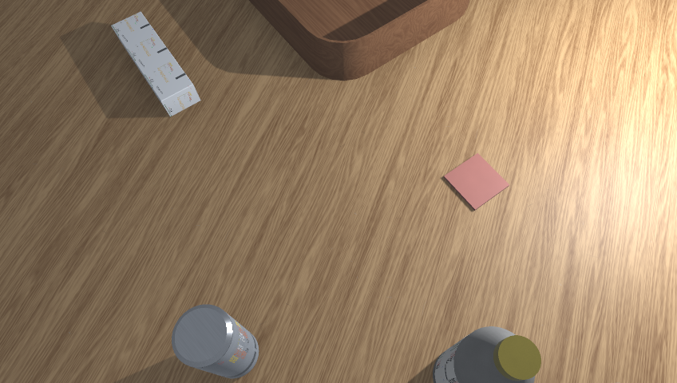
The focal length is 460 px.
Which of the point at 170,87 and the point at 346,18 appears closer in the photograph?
the point at 170,87

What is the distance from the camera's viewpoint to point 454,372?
39.2 centimetres

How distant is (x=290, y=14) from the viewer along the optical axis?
0.642 m

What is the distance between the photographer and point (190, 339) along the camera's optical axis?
390 millimetres

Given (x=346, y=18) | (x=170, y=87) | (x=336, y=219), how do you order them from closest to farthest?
(x=336, y=219) → (x=170, y=87) → (x=346, y=18)

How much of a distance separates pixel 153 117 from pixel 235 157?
0.473 ft

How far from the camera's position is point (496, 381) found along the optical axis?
344mm

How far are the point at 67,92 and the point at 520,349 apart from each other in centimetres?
69.7

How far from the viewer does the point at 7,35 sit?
739 millimetres

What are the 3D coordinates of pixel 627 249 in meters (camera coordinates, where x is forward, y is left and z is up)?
(0.554, -0.352, -0.070)

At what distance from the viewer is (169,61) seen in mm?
657

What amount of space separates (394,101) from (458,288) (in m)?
0.281

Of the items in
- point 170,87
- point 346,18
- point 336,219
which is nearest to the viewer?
point 336,219

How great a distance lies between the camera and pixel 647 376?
1.611 feet

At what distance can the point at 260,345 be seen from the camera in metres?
0.515

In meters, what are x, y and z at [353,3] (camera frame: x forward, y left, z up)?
(0.747, -0.024, 0.309)

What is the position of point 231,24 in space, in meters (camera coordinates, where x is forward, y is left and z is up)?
(0.738, 0.174, 0.271)

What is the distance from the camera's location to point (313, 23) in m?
0.730

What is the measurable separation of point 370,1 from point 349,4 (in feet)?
0.117

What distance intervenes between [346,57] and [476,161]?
0.751ft

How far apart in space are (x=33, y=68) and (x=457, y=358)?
0.738 metres

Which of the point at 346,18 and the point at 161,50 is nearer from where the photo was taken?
the point at 161,50
